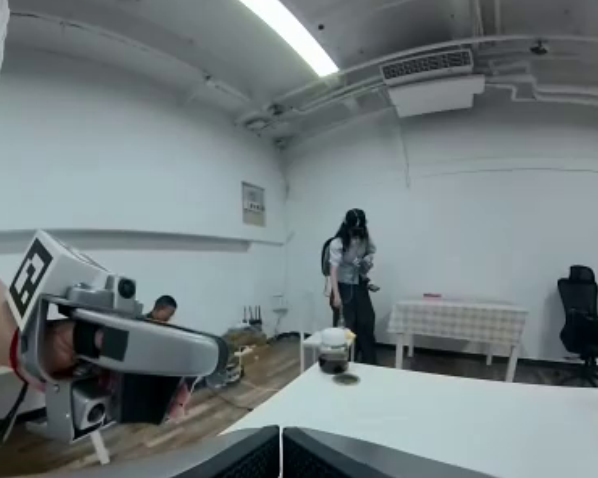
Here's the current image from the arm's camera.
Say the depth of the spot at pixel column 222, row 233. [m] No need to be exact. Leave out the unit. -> 2.8
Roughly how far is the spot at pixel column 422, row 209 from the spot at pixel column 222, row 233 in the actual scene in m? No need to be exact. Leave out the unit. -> 2.3
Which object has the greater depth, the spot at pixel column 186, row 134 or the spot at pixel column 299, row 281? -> spot at pixel column 299, row 281
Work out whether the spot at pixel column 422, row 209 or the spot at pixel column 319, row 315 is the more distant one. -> spot at pixel column 319, row 315
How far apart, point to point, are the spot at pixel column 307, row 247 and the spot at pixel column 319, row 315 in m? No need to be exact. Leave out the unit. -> 1.0
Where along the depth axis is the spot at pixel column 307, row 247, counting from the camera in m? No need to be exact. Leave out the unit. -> 3.5
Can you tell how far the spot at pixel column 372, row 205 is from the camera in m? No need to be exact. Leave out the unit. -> 3.1
